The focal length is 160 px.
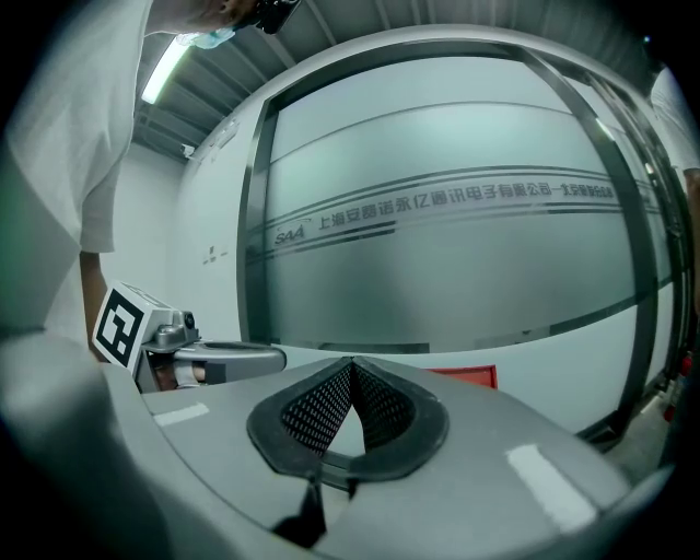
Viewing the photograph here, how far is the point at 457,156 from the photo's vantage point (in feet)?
1.593

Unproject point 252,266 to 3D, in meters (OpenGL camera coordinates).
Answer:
(-0.491, 0.050, -0.736)

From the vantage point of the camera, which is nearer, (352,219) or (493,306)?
(493,306)

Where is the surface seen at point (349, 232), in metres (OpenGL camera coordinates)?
(-0.011, 0.172, -0.629)

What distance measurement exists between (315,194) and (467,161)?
64.6 centimetres

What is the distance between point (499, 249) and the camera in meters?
0.439

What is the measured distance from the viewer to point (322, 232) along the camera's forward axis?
0.672 meters

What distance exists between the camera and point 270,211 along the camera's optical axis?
79.1 centimetres

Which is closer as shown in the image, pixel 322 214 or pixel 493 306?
pixel 493 306

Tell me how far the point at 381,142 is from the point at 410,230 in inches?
16.93

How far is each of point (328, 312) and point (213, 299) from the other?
2.781 ft

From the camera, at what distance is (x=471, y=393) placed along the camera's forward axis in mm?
52

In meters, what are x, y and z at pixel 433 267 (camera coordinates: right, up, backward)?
(0.271, 0.031, -0.517)

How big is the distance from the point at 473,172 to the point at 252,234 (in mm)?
1005

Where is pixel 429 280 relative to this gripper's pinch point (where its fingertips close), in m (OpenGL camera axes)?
(0.264, 0.040, -0.415)

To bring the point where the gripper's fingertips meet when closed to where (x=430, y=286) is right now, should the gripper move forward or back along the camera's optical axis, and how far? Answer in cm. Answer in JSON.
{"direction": "forward", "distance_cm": 41.3}

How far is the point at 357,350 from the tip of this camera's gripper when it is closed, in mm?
543

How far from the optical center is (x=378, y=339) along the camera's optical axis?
57.2cm

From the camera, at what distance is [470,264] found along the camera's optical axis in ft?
1.555

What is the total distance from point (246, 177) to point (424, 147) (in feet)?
3.004

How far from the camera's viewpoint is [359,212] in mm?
618

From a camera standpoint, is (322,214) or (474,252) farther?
(322,214)

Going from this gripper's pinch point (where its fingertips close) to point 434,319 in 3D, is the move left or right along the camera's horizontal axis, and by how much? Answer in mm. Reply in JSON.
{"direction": "right", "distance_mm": 282}

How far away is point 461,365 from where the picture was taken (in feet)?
1.530

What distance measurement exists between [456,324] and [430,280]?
0.565 ft
